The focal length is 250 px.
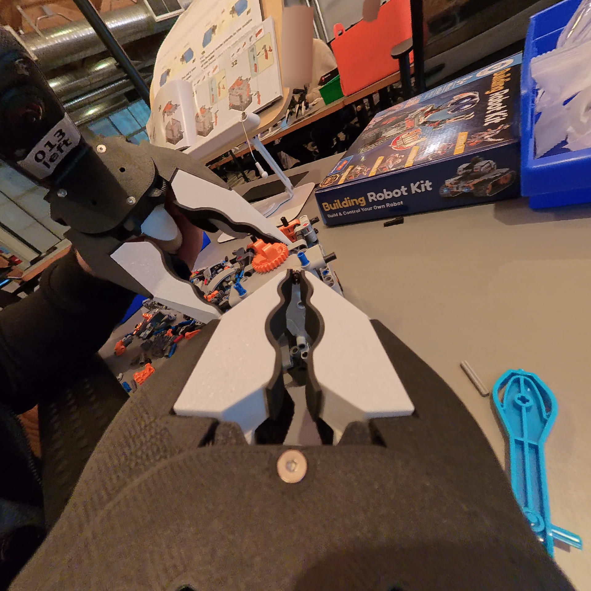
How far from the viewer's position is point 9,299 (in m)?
1.70

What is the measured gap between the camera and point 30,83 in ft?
0.36

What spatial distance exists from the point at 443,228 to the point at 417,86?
113.5 centimetres

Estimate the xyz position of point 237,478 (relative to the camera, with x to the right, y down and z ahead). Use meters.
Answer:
(-0.011, 0.035, 0.048)

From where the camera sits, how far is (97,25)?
2.895ft

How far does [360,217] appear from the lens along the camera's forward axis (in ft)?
1.14

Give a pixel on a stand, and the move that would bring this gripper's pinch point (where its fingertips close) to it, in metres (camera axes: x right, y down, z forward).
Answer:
(271, 162), offset (-0.046, -0.243, 0.329)

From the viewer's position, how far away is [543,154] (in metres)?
0.27

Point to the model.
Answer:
(289, 264)

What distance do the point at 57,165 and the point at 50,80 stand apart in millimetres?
6691

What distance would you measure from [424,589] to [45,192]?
7146 millimetres

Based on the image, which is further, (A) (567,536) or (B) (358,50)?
(B) (358,50)

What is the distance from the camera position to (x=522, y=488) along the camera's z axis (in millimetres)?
111

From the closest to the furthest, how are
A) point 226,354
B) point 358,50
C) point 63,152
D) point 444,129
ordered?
1. point 226,354
2. point 63,152
3. point 444,129
4. point 358,50

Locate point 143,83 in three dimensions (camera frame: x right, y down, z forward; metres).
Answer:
(-0.612, -0.855, 1.001)

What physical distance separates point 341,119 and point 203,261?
1844 millimetres

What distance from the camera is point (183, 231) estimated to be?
0.756 feet

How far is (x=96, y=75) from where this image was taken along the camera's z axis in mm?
4651

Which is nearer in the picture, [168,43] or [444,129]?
[444,129]
